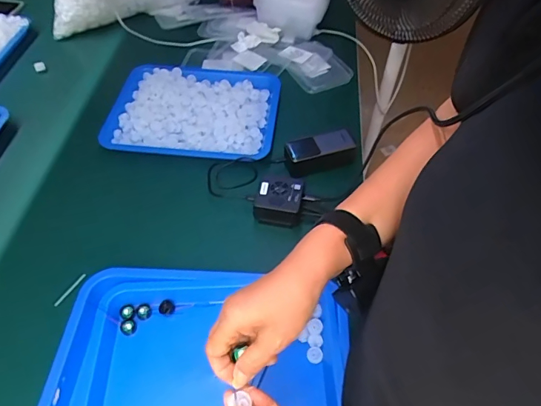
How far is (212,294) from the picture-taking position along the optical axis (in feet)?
2.02

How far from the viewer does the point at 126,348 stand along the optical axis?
58.3cm

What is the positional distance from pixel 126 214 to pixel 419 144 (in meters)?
0.54

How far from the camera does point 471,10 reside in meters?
0.80

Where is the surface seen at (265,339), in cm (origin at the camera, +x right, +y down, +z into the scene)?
(-0.4, 11.7, 35.7)

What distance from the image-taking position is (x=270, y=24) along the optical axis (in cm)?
99.7

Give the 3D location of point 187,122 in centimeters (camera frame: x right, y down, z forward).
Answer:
(-16.2, -15.8, 81.9)

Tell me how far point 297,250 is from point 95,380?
35.5cm

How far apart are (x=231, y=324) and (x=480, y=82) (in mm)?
271

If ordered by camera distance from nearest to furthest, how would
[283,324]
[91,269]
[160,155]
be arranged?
1. [283,324]
2. [91,269]
3. [160,155]

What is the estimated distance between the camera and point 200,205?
29.50 inches

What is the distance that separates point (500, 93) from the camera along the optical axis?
10.50 inches

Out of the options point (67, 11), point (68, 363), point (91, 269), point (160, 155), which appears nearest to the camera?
point (68, 363)

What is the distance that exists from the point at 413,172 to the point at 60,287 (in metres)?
0.60

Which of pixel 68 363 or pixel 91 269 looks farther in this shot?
pixel 91 269

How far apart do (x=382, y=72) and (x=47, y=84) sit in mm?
821

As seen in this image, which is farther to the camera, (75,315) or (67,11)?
(67,11)

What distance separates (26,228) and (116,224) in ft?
0.47

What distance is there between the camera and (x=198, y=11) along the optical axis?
1038 millimetres

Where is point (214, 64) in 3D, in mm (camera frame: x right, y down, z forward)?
(-126, -314, 941)

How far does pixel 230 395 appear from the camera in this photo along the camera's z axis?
380mm

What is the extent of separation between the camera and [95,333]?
22.64 inches
